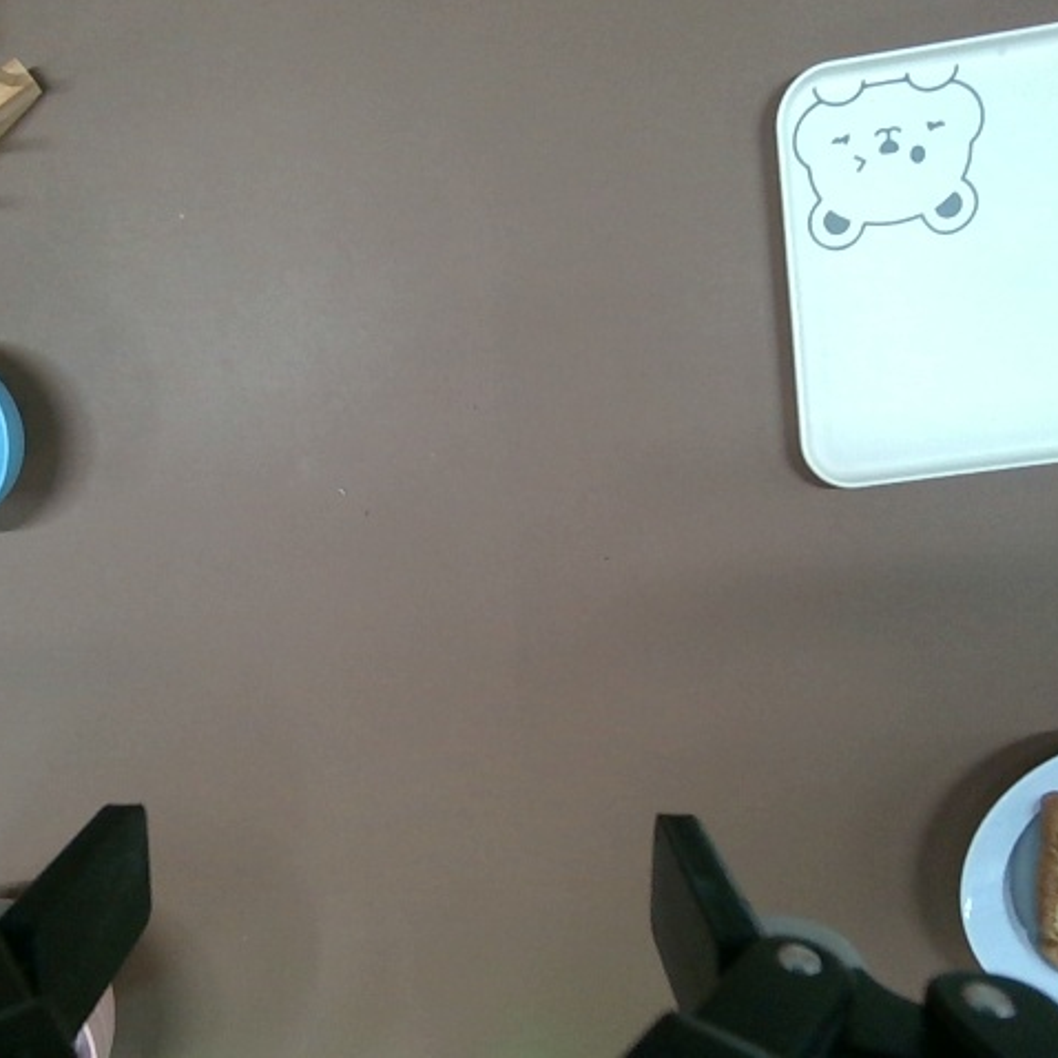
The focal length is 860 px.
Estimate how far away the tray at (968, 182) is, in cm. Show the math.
Real span: about 26.8 cm
Opposite edges: (963, 40), (998, 468)
Apparent span = sqrt((998 - 963)^2 + (468 - 40)^2) = 429 px
Depth = focal length * real span / apparent span = 860 * 26.8 / 429 = 53.7 cm
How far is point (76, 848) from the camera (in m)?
0.131
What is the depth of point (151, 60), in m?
0.568
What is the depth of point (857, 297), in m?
0.555
